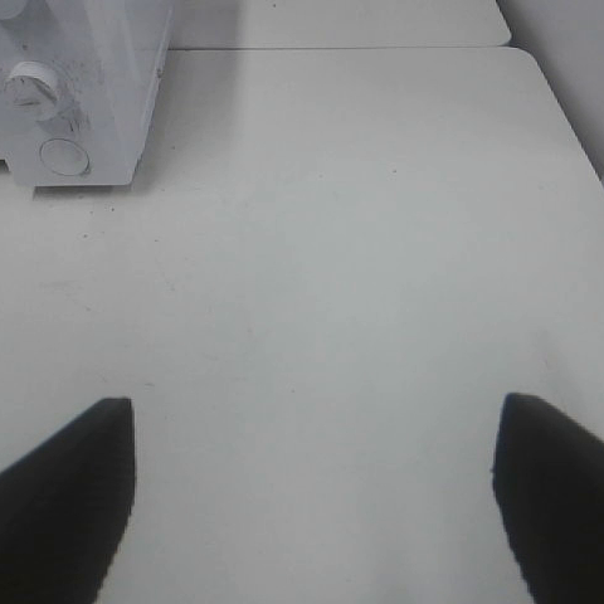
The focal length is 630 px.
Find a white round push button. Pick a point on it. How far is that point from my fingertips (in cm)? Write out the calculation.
Where the fingertips would meet: pixel (316, 440), depth: about 12.0 cm
White round push button: pixel (62, 156), depth: about 49.2 cm
Forward = object depth - fingertip depth = 49.2 - 12.0 = 37.2 cm
Right of the fingertips: about -19.7 cm
Down from the fingertips: about -12.5 cm
Straight-line distance = sqrt(forward^2 + right^2 + down^2) = sqrt(37.2^2 + (-19.7)^2 + (-12.5)^2) = 43.9 cm
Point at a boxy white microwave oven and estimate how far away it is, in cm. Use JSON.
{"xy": [43, 87], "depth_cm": 42.9}
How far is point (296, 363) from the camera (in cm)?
42.3
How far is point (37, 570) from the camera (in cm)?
8.0
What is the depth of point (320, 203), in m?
0.531
